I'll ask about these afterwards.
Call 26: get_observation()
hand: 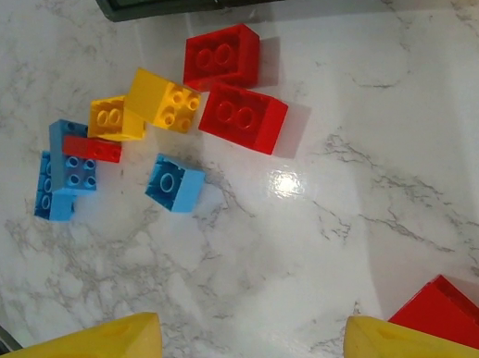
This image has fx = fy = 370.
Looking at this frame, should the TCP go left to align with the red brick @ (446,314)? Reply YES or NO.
NO
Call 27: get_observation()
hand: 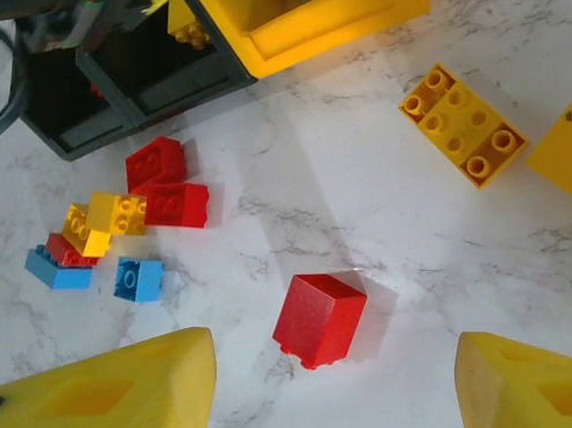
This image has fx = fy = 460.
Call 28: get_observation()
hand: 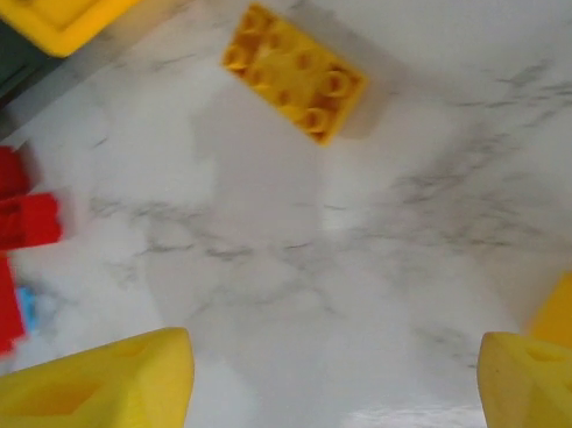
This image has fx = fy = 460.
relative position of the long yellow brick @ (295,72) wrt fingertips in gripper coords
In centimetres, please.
left: 1.7, then up: 3.4, then forward: 11.0
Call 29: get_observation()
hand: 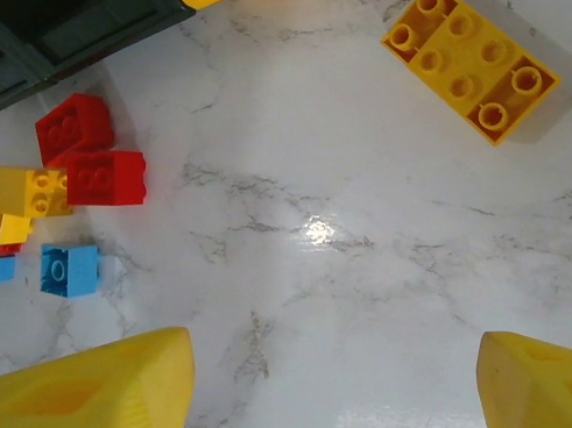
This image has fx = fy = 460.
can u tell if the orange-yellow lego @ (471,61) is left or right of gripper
right
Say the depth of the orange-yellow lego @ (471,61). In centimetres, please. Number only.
16.8
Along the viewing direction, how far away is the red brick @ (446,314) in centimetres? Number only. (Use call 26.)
14.1
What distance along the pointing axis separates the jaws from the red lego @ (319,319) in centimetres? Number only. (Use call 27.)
11.4
